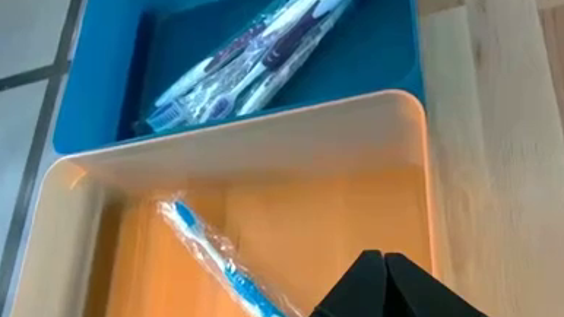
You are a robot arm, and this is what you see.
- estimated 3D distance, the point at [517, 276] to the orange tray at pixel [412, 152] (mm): 92
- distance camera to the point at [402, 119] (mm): 253
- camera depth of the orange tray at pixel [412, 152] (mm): 277
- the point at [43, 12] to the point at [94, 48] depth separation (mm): 2118
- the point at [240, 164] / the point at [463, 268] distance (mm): 154
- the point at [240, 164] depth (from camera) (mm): 316
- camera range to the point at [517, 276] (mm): 235
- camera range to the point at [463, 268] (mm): 250
